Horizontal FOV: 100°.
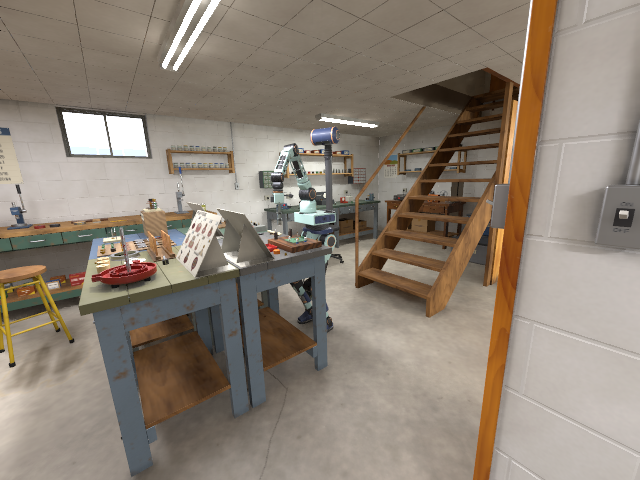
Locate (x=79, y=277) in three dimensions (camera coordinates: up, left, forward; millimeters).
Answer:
(-410, 2628, 2948)

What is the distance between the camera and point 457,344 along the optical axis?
82.08 inches

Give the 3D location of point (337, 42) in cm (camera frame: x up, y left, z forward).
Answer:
(130.8, -11.6, 178.6)

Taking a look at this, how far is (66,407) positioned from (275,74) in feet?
9.007

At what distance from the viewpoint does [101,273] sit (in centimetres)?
116.7

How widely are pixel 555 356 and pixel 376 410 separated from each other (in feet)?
3.807

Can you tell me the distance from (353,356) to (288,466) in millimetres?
861

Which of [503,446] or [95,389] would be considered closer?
[503,446]

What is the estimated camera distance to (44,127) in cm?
292.7

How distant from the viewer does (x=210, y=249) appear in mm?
1314

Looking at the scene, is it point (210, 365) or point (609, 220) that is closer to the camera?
point (609, 220)

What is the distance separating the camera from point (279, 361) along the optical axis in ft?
5.316

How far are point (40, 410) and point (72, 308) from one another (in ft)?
5.485

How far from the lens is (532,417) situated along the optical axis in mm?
671

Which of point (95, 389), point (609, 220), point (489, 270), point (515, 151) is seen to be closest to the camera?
point (609, 220)

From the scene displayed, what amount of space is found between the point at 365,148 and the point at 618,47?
5749 mm

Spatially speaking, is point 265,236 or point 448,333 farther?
point 448,333

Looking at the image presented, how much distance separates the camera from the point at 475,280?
10.905ft

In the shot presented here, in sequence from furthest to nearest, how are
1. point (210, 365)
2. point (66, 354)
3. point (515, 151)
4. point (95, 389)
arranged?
point (66, 354) → point (95, 389) → point (210, 365) → point (515, 151)

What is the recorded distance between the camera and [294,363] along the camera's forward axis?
1.925 metres

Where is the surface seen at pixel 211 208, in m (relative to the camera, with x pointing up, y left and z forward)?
(0.483, 1.664, 4.136)

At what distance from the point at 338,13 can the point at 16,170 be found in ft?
11.867

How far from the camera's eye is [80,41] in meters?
1.682
